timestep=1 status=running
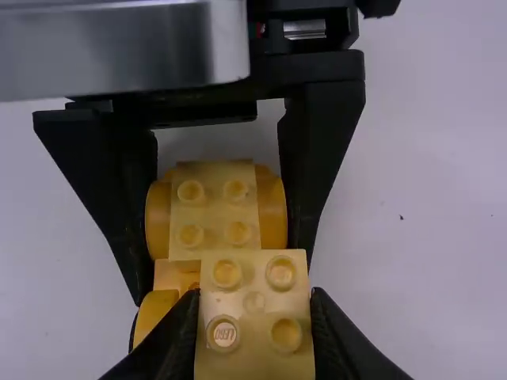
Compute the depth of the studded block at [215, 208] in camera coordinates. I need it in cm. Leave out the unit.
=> 11.3
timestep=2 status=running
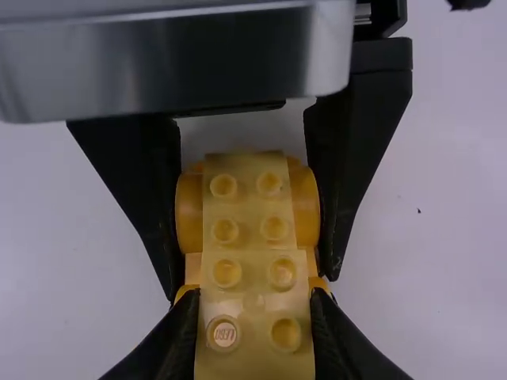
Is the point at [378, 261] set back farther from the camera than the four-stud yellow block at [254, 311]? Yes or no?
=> Yes
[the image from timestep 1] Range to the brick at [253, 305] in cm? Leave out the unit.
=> 8.9
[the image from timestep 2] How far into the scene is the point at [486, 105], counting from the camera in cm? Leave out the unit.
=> 18.2
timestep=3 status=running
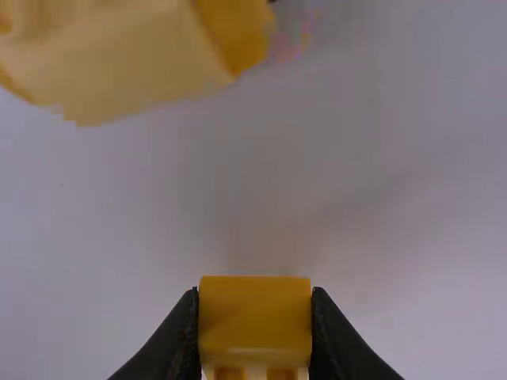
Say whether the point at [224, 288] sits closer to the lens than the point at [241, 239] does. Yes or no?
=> Yes
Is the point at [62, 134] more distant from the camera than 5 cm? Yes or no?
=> Yes
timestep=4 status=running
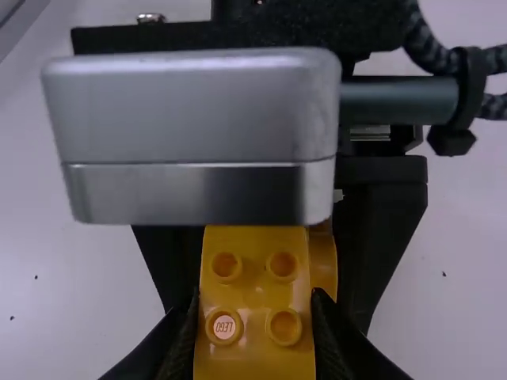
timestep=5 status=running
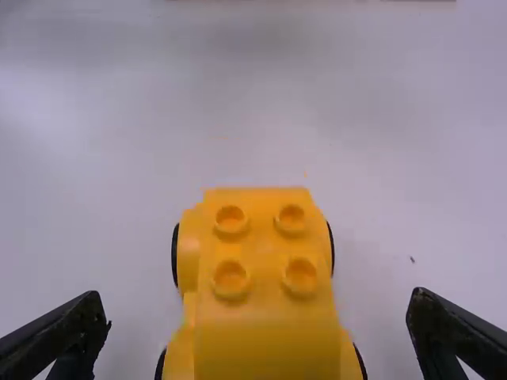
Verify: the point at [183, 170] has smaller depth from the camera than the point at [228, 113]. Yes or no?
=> Yes
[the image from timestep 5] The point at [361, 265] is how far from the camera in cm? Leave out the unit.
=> 13.9
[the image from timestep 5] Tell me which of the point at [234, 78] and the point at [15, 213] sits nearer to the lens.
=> point at [15, 213]
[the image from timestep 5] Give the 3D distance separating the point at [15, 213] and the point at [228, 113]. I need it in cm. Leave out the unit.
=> 13.2
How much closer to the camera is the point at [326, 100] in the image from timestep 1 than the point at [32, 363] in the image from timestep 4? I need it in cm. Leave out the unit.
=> 4.6
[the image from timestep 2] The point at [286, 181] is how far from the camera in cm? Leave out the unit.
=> 11.0
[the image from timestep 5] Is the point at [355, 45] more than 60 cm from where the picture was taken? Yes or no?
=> No
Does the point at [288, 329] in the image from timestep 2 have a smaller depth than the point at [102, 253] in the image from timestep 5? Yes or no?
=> Yes
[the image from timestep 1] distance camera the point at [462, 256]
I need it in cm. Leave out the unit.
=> 14.7
